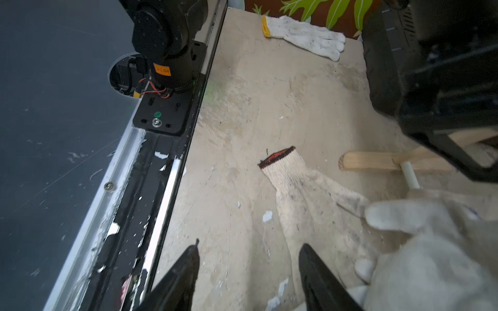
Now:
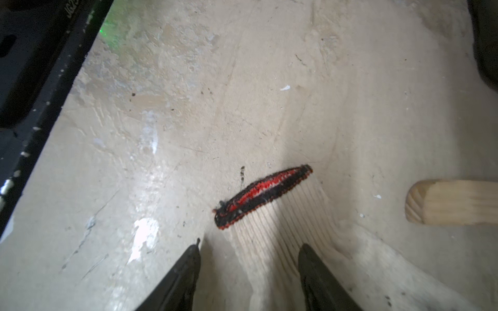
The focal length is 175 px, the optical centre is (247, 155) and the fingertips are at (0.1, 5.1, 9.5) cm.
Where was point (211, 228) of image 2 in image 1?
[257, 170]
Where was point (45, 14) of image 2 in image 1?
[188, 93]
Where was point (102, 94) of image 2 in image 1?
[208, 123]
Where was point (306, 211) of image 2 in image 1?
[294, 162]
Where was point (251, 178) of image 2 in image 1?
[271, 153]
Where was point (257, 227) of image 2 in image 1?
[276, 168]
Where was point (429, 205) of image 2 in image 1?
[345, 161]
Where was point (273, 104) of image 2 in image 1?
[276, 124]
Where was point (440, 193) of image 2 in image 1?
[350, 156]
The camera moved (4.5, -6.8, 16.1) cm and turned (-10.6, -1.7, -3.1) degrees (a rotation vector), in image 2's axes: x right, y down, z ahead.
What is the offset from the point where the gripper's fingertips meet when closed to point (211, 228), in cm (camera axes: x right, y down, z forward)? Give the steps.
Match in image 1: (257, 170)
Lens distortion: small
Corrected for the turn = (257, 170) rotated by (10.6, 1.7, 3.1) degrees = (262, 138)
Parallax in y = 138 - 228 = -90 px
Pixels from centre = 138 - 155 = -17 px
Depth = (focal length * move down - pixels from centre * move ahead) / parallax = (175 * (-6.8) - (-17) * 16.1) / (-90) = (-1190 - (-273.7)) / (-90) = -916.3 / (-90) = 10.2 cm
Right of the camera ~ -2.2 cm
Down from the camera ~ 4.0 cm
Offset = (right, down, depth) - fingertips = (-2.2, 4.0, 10.2) - (0.1, 5.1, 9.5) = (-2.3, -1.1, 0.7) cm
Between the fingers? maybe
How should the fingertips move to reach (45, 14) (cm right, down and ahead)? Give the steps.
Match in image 1: (188, 93)
Lens distortion: small
Corrected for the turn = (188, 93) rotated by (10.6, 1.7, 3.1) degrees = (193, 51)
Parallax in x = 193 - 45 = 148 px
Pixels from centre = 193 - 247 = -54 px
Depth = (focal length * move right - pixels from centre * move ahead) / parallax = (175 * 4.5 - (-54) * 16.1) / 148 = (787.5 - (-869.4)) / 148 = 1656.9 / 148 = 11.2 cm
Right of the camera ~ -13.0 cm
Down from the camera ~ -8.5 cm
Offset = (right, down, depth) - fingertips = (-13.0, -8.5, 11.2) - (0.1, 5.1, 9.5) = (-13.1, -13.6, 1.7) cm
Between the fingers? no
